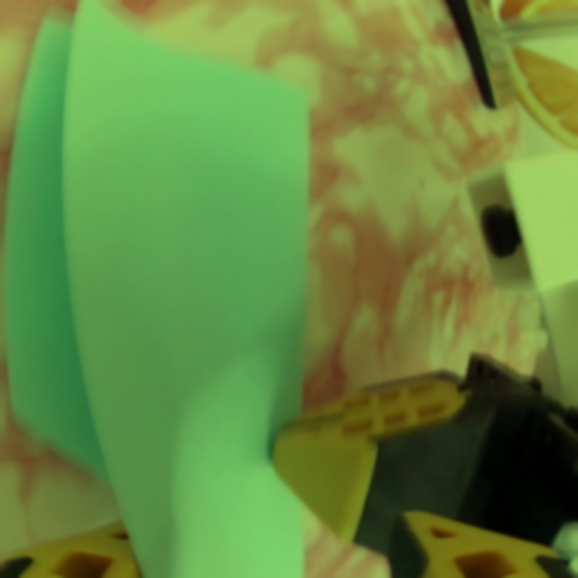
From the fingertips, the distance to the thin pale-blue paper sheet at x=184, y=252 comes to 7 centimetres.
